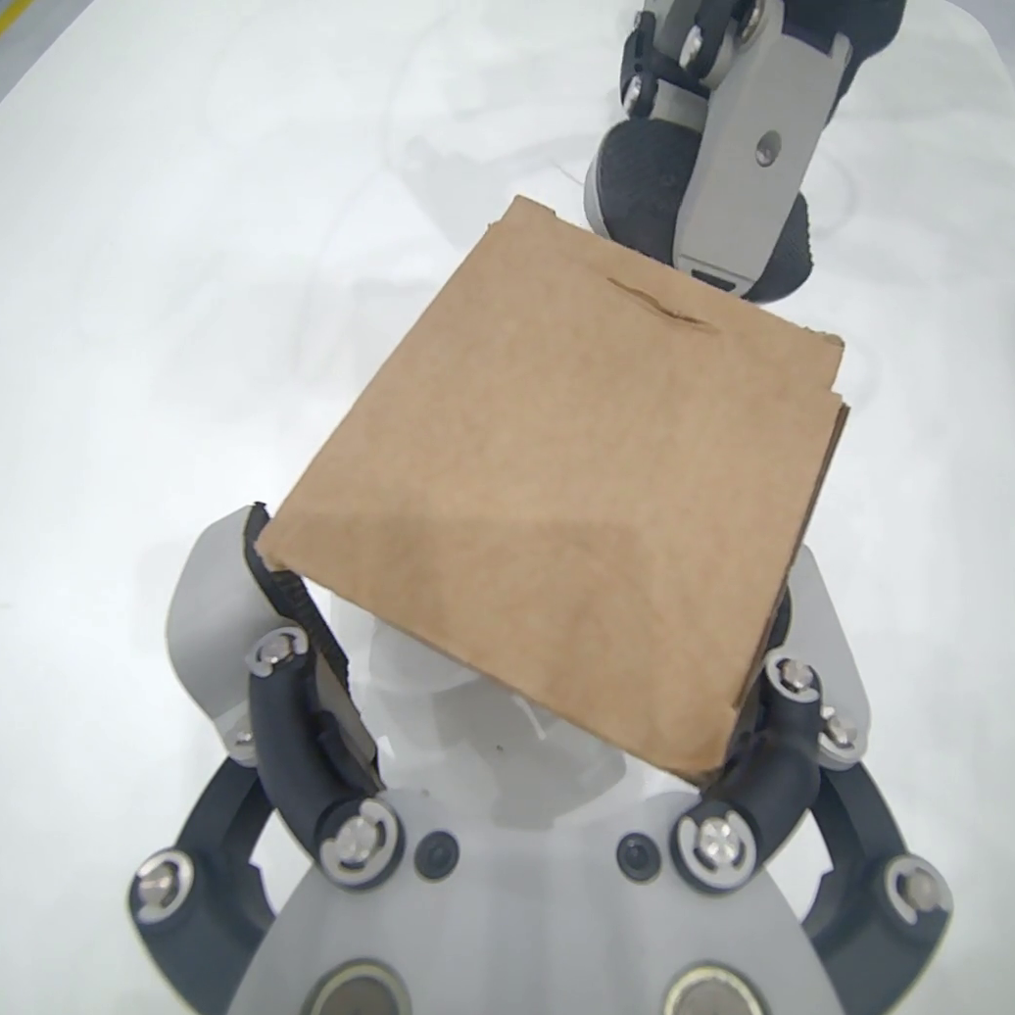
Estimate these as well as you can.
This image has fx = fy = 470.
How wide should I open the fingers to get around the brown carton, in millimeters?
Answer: 87 mm.
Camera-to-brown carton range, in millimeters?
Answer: 87 mm.
